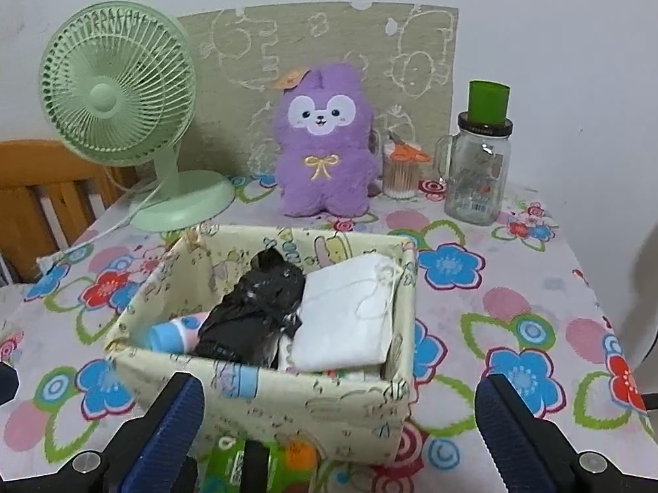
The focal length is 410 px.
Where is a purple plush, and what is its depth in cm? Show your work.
Location: (325, 166)
Opposite edges: (278, 142), (368, 139)
Apparent size = √((368 − 278)² + (142 − 139)²) = 90 px
Real size ≈ 12.2 cm
Depth = focal length × real size / apparent size = 410 × 12.2 / 90 = 55.6 cm
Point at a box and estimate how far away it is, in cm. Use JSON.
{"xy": [350, 418], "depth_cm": 22.5}
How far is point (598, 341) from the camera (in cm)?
34.6
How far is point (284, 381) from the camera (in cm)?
21.2
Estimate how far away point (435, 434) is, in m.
0.284
